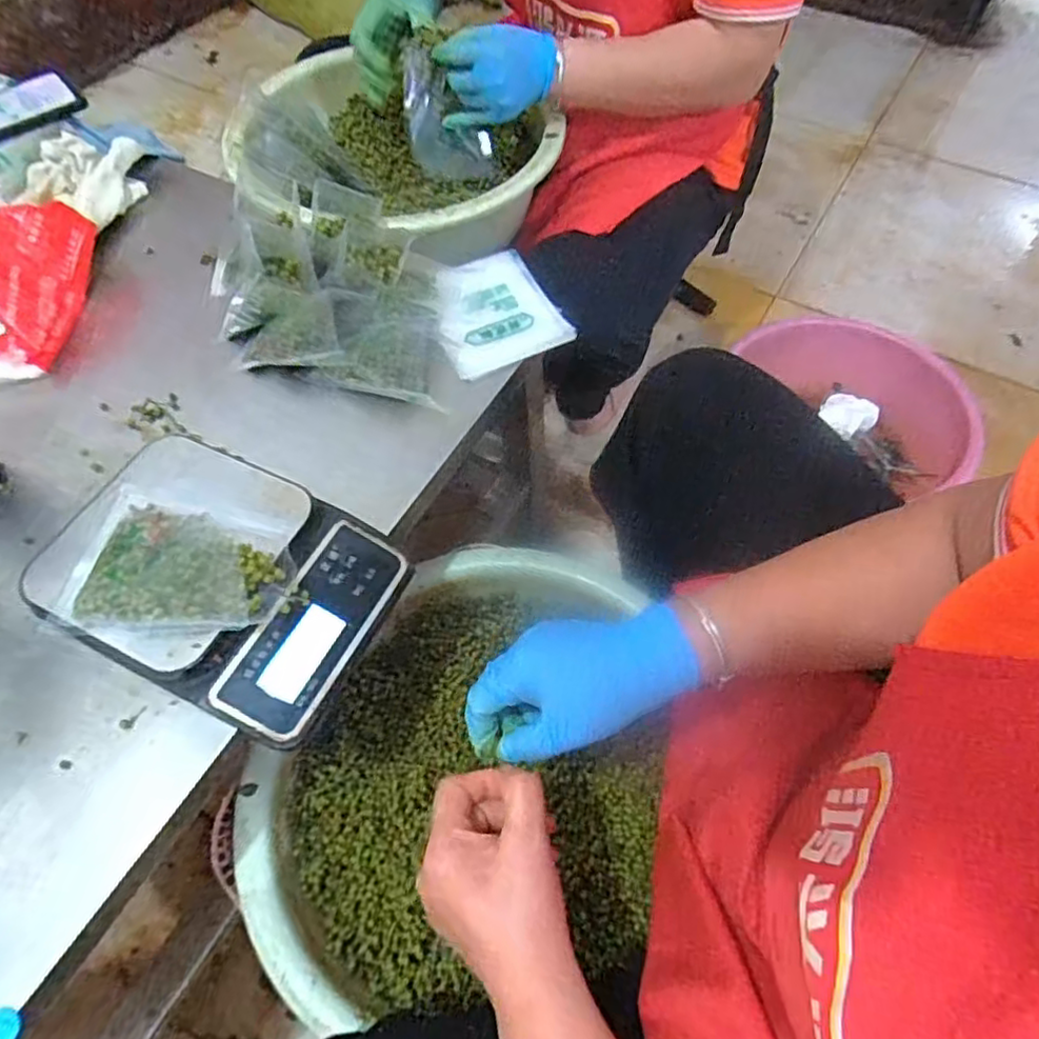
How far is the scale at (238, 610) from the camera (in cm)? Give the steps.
Edges: (87, 503), (354, 666)
Actual size ≈ 21.3 cm
Size in the image = √((354 - 87)² + (666 - 503)²) = 313 px
Focal length ≈ 680 px
Depth = focal length × actual size / size in the image = 680 × 21.3 / 313 = 46.3 cm
